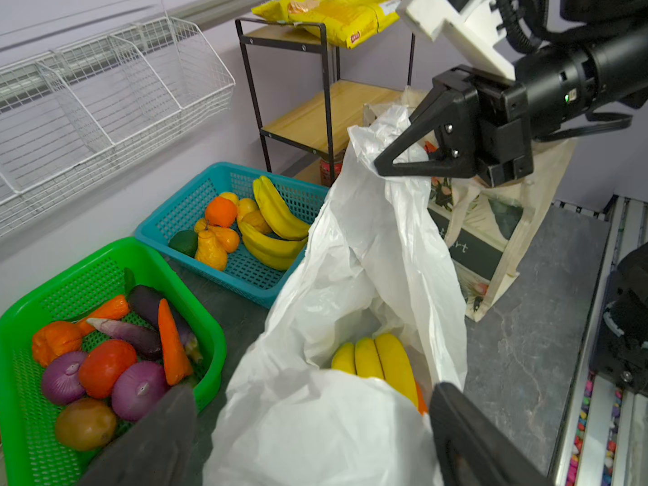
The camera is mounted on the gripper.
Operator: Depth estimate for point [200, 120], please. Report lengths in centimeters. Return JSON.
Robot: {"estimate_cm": 50.4}
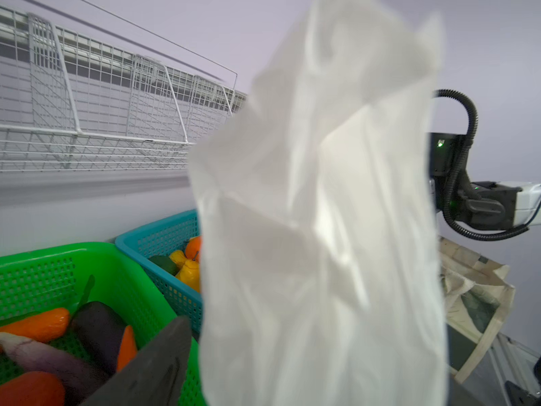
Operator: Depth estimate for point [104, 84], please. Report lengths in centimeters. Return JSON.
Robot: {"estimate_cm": 35.1}
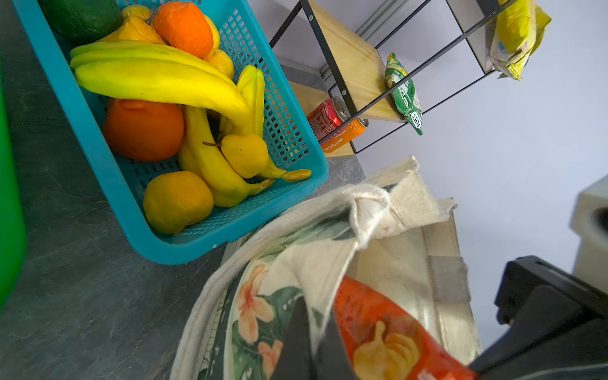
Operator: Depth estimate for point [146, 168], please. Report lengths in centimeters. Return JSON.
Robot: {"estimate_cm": 26.2}
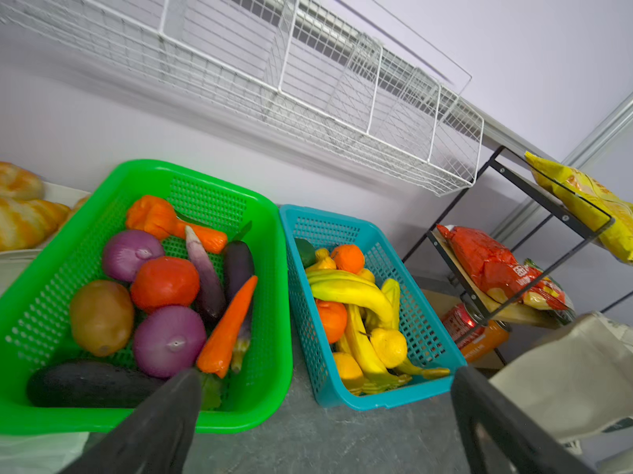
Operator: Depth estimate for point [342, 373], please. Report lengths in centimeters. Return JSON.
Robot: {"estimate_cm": 37.0}
